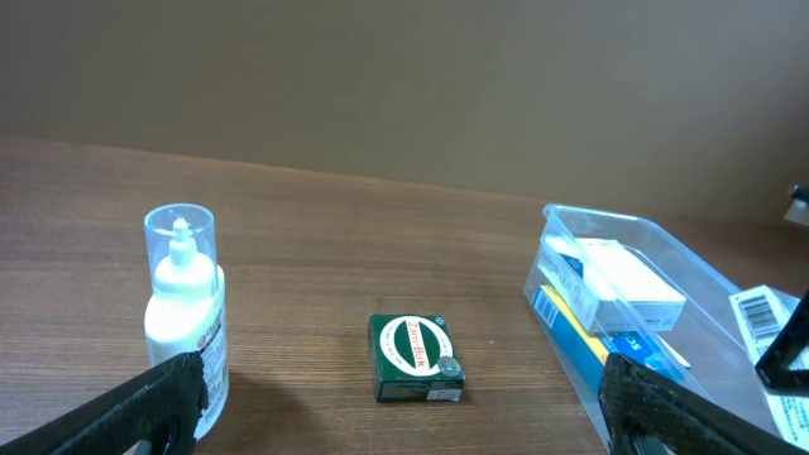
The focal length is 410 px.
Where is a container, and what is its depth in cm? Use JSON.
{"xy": [703, 336], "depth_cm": 35.4}
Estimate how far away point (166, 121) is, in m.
0.542
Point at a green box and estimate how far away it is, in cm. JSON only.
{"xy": [413, 358], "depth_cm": 29.6}
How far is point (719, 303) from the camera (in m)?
0.344
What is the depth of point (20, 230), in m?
0.366
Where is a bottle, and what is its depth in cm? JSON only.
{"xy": [186, 311], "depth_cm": 19.6}
